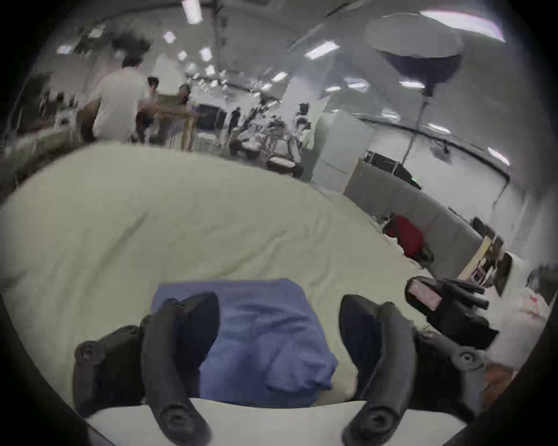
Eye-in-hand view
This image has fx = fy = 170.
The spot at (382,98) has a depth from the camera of 17.5ft.
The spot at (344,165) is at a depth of 10.5ft.
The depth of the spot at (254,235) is 1.3ft.
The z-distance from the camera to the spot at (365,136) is 9.5ft.
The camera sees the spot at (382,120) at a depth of 19.5ft.
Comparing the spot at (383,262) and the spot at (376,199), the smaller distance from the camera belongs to the spot at (383,262).
